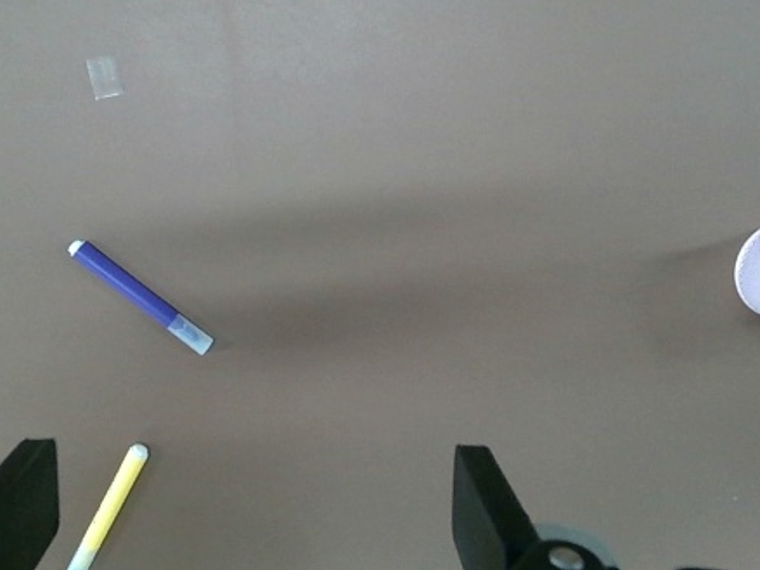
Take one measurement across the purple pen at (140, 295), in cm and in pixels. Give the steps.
Actual size ≈ 13.2 cm
Opposite edges: (73, 244), (208, 347)
Size in pixels = √((208 - 73)² + (347 - 244)²) = 170 px
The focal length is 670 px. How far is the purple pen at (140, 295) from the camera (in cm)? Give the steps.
Distance from the camera = focal length × actual size / size in pixels = 670 × 13.2 / 170 = 52.0 cm
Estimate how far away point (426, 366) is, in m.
0.54
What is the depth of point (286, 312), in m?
0.53
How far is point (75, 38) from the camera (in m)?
0.50
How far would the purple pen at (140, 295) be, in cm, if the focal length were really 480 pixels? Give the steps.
Distance from the camera = focal length × actual size / size in pixels = 480 × 13.2 / 170 = 37.3 cm
